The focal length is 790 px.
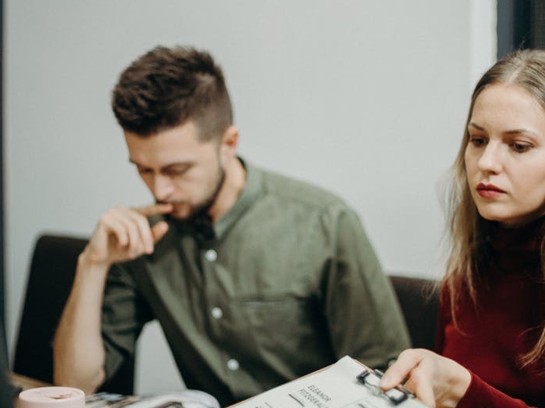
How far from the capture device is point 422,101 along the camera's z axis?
6.59 ft

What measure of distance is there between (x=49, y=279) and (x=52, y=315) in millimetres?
98

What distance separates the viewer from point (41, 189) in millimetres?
3060

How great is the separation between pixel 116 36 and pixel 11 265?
1067 millimetres

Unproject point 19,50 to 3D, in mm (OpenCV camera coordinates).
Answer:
(-974, -593, 3070)

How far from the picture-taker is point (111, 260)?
1619 mm

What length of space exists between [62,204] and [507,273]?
2.06 metres

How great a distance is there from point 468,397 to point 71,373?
2.79 ft

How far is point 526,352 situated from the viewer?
121cm

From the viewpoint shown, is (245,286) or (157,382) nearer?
(245,286)

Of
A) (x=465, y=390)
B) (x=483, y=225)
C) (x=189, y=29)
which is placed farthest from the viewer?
(x=189, y=29)

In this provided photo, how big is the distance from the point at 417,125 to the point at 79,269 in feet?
3.04

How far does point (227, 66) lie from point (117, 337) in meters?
1.03

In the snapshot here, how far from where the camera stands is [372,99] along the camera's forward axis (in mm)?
2103

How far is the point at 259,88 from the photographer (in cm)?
234

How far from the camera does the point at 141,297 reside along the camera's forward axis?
176 cm

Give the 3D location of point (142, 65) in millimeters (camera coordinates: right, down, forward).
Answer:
(-267, -285, 1624)

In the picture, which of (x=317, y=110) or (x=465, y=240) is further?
(x=317, y=110)

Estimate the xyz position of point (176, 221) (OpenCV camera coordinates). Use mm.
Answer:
(-206, 37, 1705)

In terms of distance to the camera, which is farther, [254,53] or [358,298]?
[254,53]

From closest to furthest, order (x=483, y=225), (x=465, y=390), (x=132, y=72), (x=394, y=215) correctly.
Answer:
1. (x=465, y=390)
2. (x=483, y=225)
3. (x=132, y=72)
4. (x=394, y=215)

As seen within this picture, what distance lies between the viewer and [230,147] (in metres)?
1.68

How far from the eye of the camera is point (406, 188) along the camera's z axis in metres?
2.07
